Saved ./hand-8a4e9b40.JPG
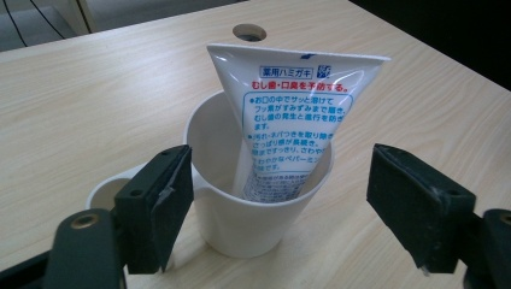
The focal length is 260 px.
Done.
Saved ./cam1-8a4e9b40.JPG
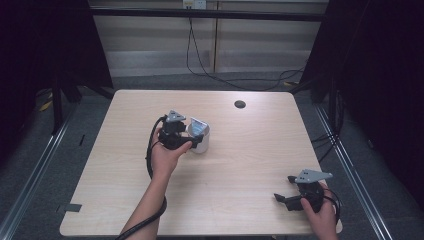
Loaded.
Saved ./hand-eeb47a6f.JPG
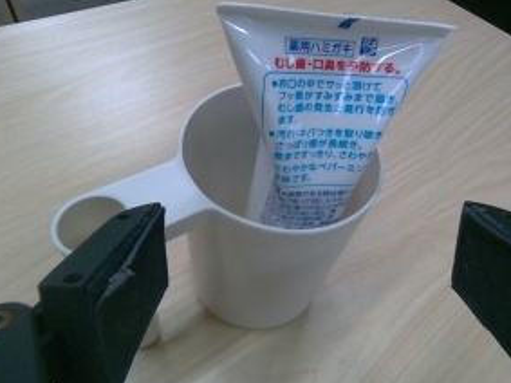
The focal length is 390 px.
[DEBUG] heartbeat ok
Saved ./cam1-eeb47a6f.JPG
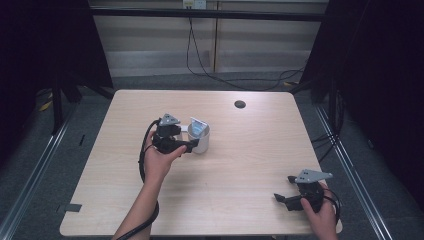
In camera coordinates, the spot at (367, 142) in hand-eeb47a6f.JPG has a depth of 11.2 centimetres.
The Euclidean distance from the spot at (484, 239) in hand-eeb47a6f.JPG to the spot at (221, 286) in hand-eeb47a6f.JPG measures 11.0 centimetres.
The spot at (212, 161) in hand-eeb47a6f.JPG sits 17.1 centimetres from the camera.
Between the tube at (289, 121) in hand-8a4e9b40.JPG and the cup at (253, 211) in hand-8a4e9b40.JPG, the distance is 4.2 centimetres.
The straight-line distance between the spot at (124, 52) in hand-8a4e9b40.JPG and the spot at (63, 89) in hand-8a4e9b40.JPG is 8.2 centimetres.
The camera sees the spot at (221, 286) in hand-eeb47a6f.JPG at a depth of 16.6 centimetres.
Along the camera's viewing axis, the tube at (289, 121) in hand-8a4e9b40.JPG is 10.0 centimetres out.
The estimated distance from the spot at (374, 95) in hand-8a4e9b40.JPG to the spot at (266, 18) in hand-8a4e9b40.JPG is 20.6 centimetres.
